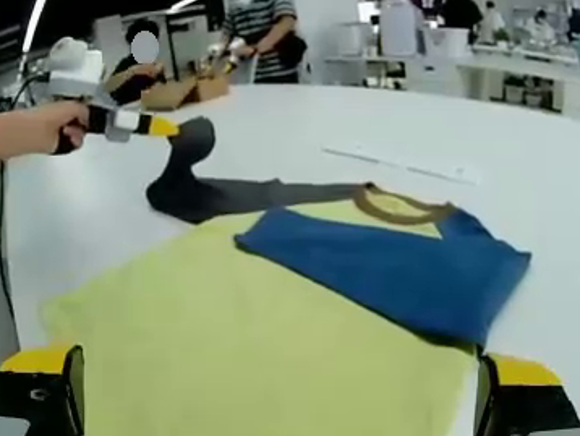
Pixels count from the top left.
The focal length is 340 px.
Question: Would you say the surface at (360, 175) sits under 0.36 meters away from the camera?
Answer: no

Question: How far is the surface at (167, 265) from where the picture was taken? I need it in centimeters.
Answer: 36.5 centimeters

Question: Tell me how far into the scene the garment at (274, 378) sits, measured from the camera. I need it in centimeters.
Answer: 23.2 centimeters

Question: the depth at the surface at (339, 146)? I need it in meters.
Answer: 0.645 meters

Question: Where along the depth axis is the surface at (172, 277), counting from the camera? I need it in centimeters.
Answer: 34.6 centimeters

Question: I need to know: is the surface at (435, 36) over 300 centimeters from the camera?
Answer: no

